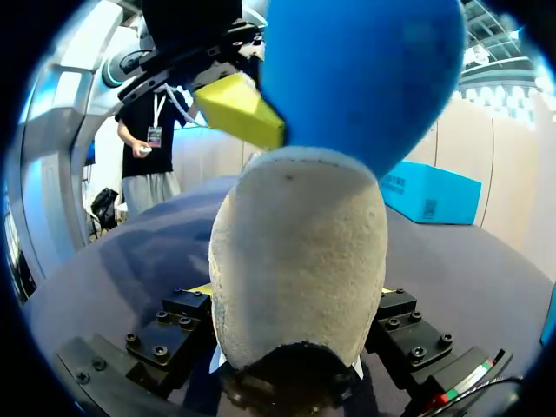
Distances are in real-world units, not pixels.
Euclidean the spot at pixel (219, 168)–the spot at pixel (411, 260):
2.026 m
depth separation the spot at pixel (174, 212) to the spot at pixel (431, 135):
1.064 m
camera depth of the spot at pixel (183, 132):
1.696 m
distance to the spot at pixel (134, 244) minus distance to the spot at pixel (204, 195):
-0.277 m
